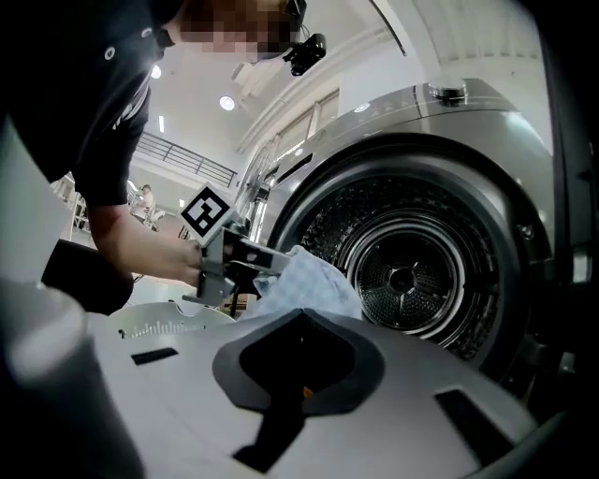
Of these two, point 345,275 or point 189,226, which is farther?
point 345,275

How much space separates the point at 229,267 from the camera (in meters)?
0.18

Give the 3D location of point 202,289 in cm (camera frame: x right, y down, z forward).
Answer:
(-13.6, 7.0, 16.2)

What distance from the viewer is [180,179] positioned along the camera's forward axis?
11.036 ft

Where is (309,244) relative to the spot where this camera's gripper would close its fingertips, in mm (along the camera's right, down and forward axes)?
(33, -29, 414)

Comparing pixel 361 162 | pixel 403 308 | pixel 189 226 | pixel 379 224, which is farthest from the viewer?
pixel 379 224

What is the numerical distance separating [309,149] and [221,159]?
5109 mm

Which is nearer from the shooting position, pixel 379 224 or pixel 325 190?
pixel 325 190

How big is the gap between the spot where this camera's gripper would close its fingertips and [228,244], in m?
0.12

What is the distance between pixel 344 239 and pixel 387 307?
1.164 feet

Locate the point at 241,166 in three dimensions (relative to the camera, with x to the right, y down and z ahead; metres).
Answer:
(-2.037, -2.430, 4.227)

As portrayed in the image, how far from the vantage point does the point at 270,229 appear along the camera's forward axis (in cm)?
35.4

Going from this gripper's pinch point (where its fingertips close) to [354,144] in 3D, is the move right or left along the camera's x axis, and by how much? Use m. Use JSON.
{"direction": "right", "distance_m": 0.098}

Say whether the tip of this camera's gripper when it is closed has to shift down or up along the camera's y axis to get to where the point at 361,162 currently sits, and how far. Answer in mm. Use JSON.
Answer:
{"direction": "up", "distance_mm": 184}

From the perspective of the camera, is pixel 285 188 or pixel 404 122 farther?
pixel 285 188

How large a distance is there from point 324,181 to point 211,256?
236 mm

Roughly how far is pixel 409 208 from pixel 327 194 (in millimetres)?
448

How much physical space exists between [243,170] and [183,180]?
1.96m

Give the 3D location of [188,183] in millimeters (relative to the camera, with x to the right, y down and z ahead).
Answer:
(-3548, -1694, 3524)

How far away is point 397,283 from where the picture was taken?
502 mm

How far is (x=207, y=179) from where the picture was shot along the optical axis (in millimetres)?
3812

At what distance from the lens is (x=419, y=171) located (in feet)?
0.48

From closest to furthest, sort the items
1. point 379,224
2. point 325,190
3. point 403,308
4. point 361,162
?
point 361,162 → point 325,190 → point 403,308 → point 379,224

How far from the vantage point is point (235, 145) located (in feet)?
13.26

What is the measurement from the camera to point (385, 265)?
56.5 centimetres

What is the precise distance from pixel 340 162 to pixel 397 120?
0.13 m

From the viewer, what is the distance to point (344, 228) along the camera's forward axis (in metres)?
0.60
